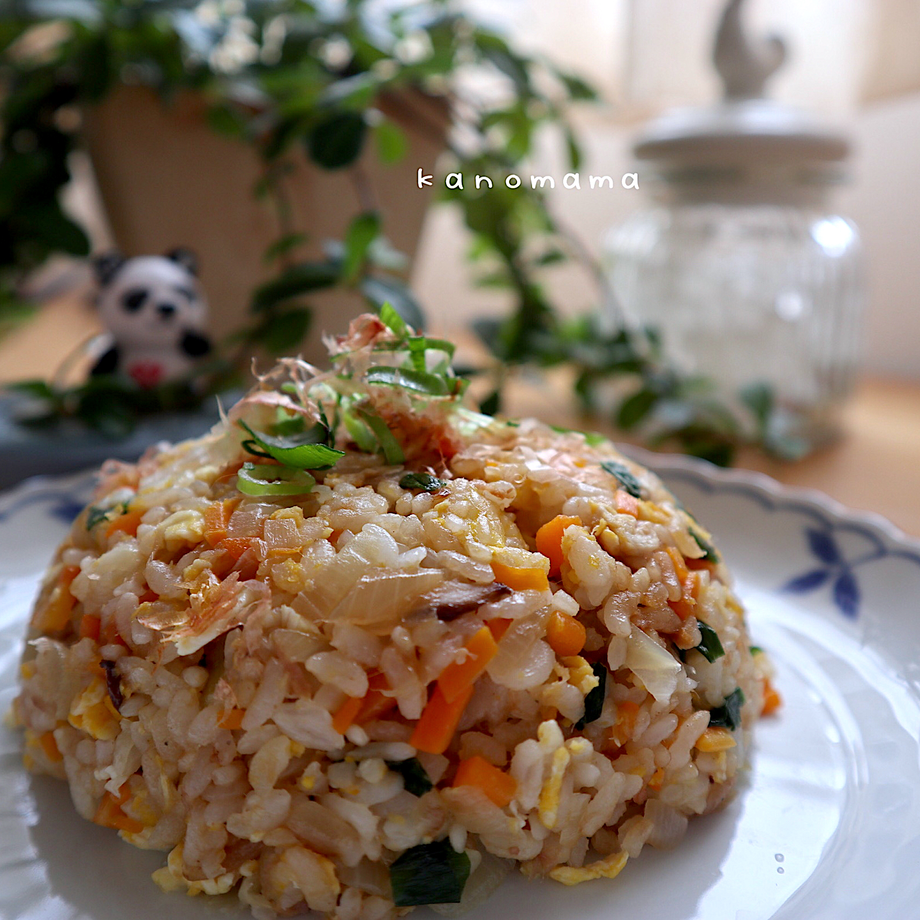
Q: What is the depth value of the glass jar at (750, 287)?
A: 41.6 centimeters
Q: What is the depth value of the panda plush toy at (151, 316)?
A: 36.7 centimeters
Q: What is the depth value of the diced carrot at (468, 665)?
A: 22.3 centimeters
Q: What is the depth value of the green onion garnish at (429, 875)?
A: 22.2 centimeters
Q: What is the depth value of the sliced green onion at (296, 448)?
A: 24.8 centimeters
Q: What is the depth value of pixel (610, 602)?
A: 23.7 centimeters
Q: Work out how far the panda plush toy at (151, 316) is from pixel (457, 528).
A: 16.6 centimeters
